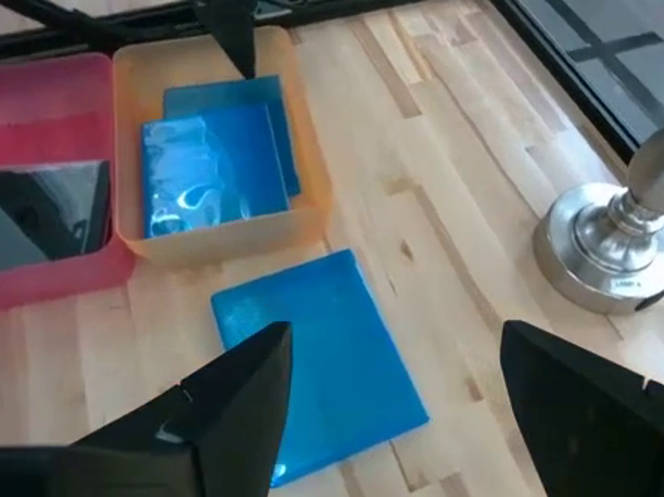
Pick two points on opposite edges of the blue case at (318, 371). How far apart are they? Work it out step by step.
Actual size ≈ 17.1 cm
Edges: (279, 273), (351, 454)
Size in pixels = √((351 - 279)² + (454 - 273)²) = 195 px
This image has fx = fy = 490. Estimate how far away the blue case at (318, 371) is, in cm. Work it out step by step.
Depth = focal length × actual size / size in pixels = 490 × 17.1 / 195 = 43.0 cm
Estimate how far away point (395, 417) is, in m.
0.389
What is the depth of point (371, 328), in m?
0.426
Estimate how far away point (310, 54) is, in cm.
61.3
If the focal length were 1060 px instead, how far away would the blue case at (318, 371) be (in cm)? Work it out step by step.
Depth = focal length × actual size / size in pixels = 1060 × 17.1 / 195 = 93.0 cm
